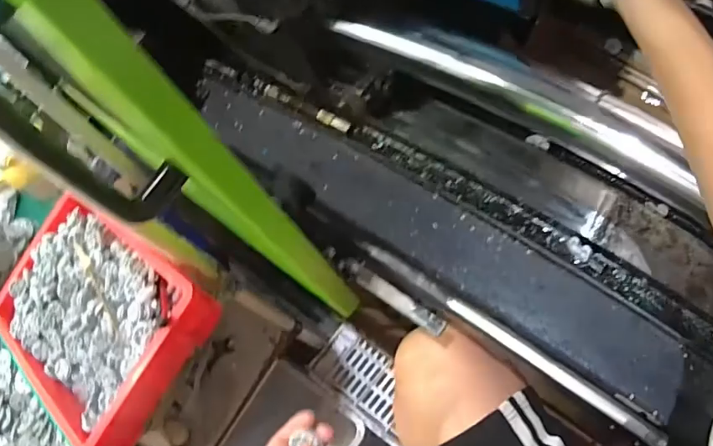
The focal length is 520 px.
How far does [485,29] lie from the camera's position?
0.759 meters

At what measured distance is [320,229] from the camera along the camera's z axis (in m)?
0.512

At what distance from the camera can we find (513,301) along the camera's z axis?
1.725 ft

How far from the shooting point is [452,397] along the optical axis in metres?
0.484

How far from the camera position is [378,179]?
62.3cm

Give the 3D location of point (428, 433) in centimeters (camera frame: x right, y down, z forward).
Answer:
(7.5, 21.1, 48.8)

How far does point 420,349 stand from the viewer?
536mm

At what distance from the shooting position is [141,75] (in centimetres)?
23.3

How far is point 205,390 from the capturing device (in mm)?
850

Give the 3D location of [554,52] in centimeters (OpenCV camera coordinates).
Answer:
(31.6, -27.0, 74.7)

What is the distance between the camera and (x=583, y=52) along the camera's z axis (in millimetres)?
736
